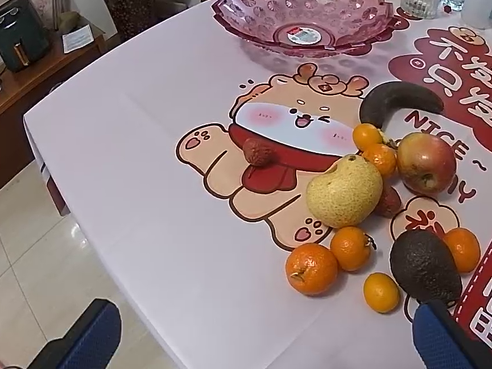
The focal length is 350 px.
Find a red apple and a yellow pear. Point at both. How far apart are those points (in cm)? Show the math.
Red apple: pixel (428, 166), depth ~ 31.7 cm
Yellow pear: pixel (345, 194), depth ~ 29.5 cm
Gap across the image ~ 9.6 cm
Depth gap = 31.7 - 29.5 = 2.2 cm
Distance = sqrt(gap across the image**2 + depth gap**2) = sqrt(9.6**2 + 2.2**2) = 9.8 cm
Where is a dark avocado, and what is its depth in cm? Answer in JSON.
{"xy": [424, 269], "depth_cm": 27.0}
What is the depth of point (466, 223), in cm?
33.9
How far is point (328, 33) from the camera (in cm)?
51.9
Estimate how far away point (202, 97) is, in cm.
44.9
